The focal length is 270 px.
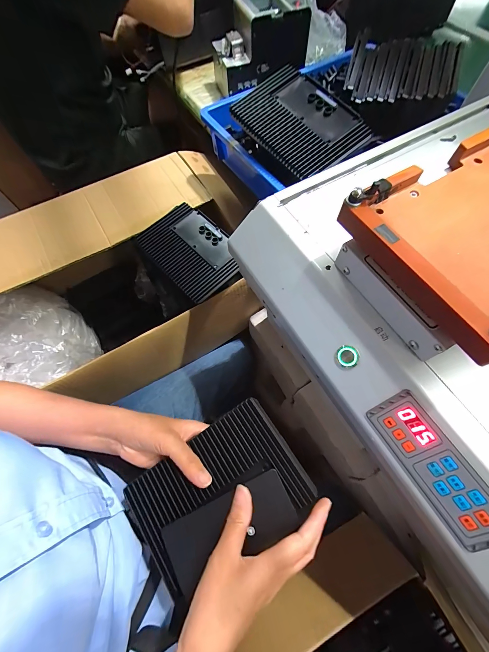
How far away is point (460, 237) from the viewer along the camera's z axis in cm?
21.9

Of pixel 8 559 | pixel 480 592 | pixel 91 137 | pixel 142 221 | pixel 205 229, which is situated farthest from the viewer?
pixel 91 137

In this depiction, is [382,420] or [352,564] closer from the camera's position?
[382,420]

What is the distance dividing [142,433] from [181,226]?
390 mm

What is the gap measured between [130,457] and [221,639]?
187 millimetres

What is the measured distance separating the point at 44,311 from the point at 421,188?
70.6cm

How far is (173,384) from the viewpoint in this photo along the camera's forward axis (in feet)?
1.918

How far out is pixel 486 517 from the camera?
198 mm

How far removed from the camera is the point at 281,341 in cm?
61.7

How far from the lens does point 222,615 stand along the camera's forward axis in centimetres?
22.3

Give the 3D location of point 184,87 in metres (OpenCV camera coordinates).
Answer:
(-0.159, -0.628, 0.715)

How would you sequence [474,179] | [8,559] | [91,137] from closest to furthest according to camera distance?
[8,559] → [474,179] → [91,137]

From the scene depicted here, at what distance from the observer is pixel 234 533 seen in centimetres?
26.2

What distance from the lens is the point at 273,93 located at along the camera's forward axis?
43.0cm

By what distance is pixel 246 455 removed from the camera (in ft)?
1.033

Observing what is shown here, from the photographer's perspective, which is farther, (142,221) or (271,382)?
(271,382)

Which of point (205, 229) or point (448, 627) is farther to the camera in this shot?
point (205, 229)

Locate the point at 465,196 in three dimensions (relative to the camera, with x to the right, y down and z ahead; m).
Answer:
(0.192, -0.113, 0.236)

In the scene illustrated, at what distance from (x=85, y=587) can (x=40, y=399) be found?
0.228 metres

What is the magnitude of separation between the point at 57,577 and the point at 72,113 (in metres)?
1.013

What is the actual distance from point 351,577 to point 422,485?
268 mm

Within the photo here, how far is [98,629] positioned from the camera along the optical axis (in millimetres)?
232

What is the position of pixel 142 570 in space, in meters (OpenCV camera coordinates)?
(-0.125, 0.299, 0.332)
